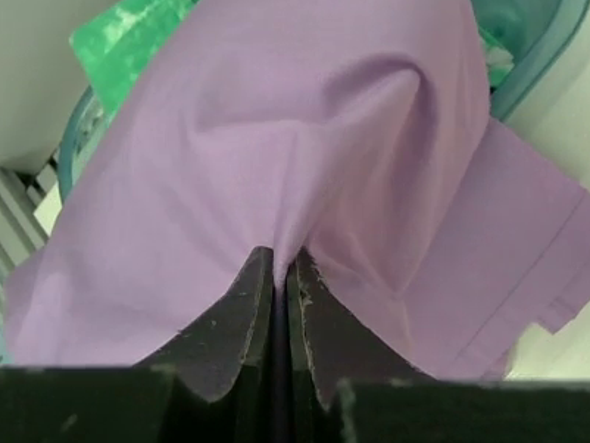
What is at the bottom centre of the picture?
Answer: It is a dark gripper with its jaws closed together.
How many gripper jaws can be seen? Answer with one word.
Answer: Two
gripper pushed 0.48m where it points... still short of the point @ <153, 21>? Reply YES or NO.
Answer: NO.
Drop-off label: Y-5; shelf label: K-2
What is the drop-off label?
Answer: The drop-off label is Y-5.
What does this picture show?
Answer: A dark two-jawed gripper pinches a light purple cloth draped over a bluish-green container, with something green and white partly visible behind the cloth.
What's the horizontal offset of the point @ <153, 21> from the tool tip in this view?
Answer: Left 0.090m.
